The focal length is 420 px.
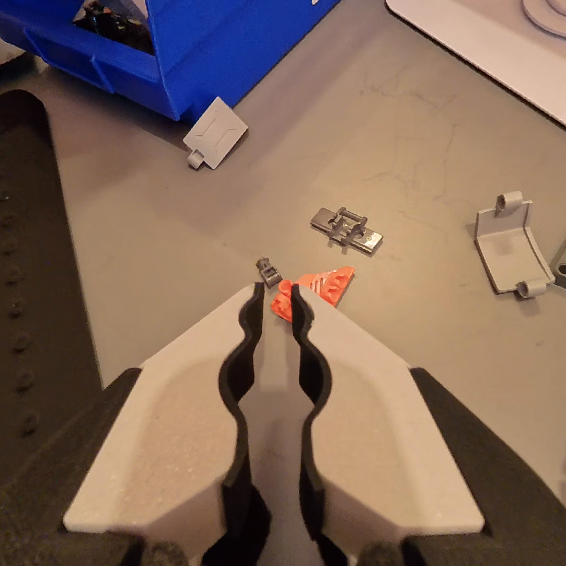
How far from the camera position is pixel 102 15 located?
334mm

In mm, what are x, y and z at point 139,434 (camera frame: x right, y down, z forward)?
(-27, 29, 74)

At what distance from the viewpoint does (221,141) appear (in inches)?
10.38

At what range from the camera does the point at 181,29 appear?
0.750ft

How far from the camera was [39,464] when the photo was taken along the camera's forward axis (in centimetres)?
6.8

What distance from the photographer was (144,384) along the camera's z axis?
8.7 cm

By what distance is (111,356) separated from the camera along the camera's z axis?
0.698ft

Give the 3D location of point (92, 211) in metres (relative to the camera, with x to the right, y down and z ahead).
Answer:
(-0.120, -0.042, 0.270)

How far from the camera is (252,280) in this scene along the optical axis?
0.22m

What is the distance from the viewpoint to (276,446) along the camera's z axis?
175mm

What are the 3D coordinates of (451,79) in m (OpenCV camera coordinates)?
(0.100, -0.118, 0.269)

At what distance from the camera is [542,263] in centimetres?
19.3
